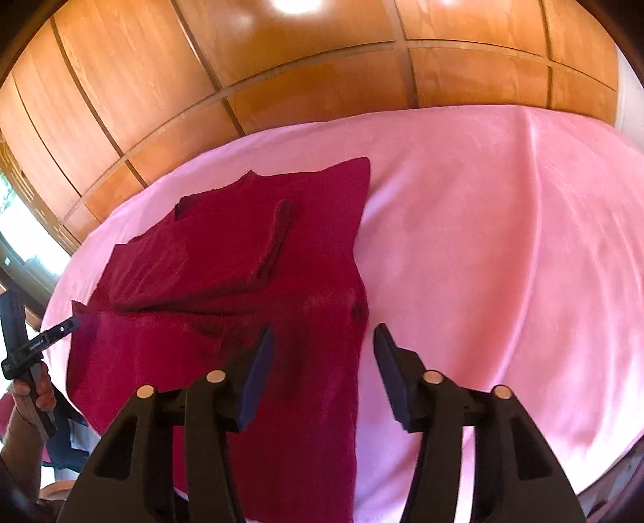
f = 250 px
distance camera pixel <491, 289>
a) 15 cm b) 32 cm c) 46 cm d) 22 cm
a
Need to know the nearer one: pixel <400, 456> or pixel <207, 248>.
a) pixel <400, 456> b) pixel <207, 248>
a
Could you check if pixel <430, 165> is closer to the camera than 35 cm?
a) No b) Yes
b
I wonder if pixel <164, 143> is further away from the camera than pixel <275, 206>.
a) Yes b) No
a
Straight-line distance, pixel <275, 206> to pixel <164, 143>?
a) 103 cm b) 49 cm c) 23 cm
b
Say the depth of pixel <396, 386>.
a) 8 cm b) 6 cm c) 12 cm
a
